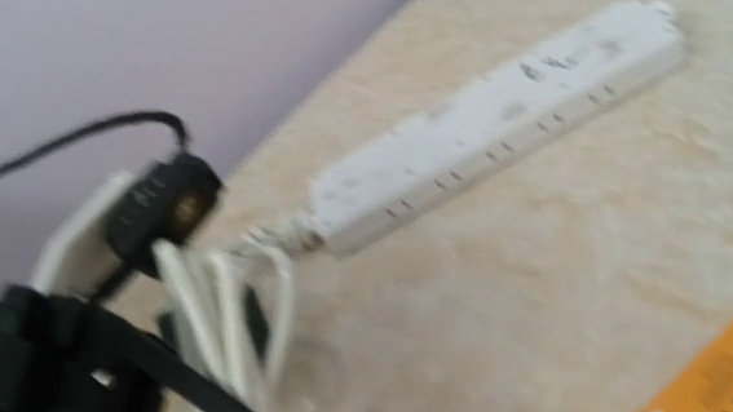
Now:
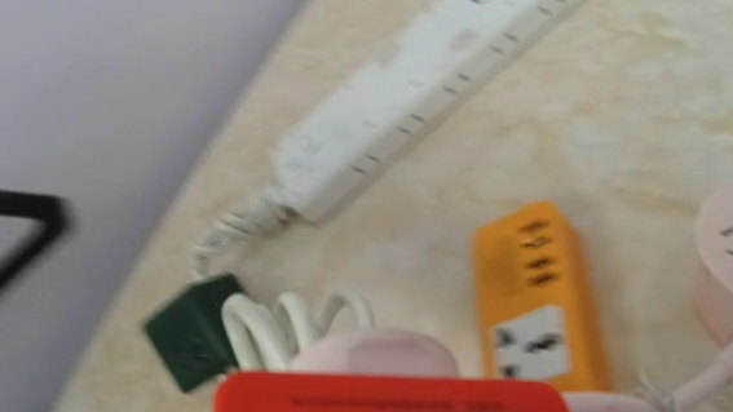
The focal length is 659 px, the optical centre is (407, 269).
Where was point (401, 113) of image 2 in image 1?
[441, 167]
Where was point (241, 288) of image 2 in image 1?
[256, 301]
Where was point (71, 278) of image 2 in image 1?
hidden
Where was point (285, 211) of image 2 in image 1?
[311, 236]
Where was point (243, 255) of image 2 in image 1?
[262, 269]
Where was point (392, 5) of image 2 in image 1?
[448, 62]
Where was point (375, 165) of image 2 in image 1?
[406, 212]
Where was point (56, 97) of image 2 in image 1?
[111, 80]
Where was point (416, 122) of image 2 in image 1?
[453, 178]
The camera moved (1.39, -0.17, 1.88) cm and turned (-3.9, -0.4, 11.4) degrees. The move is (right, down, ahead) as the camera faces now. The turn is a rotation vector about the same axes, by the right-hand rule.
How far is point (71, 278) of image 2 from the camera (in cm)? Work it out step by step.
Same point in image 1: hidden, so can't triangulate
Depth ~ 64.1 cm
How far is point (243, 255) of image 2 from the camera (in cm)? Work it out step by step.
Same point in image 1: (262, 269)
Lens distortion: small
With the camera's turn undone = (262, 269) rotated by (3.9, 0.4, -11.4) degrees = (265, 253)
Disparity in x = 265 - 243 = 22 px
Pixels from centre = 265 - 407 = -142 px
Depth = (focal length * move right - pixels from centre * move ahead) / disparity = (659 * 1.39 - (-142) * 1.88) / 22 = (916.01 - (-266.96)) / 22 = 1182.97 / 22 = 53.8 cm
